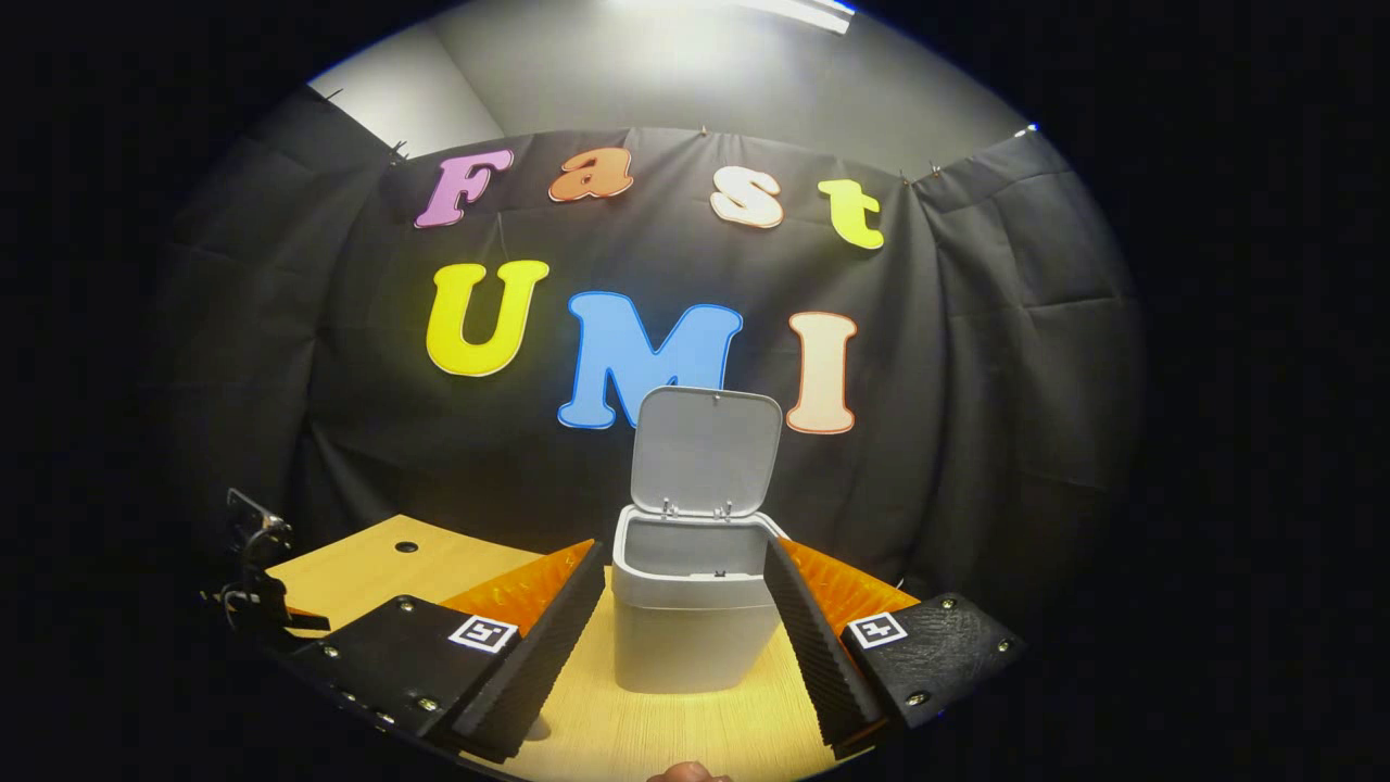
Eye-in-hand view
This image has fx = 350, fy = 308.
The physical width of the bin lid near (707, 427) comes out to 19.3cm.
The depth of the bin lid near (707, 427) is 44.4cm.
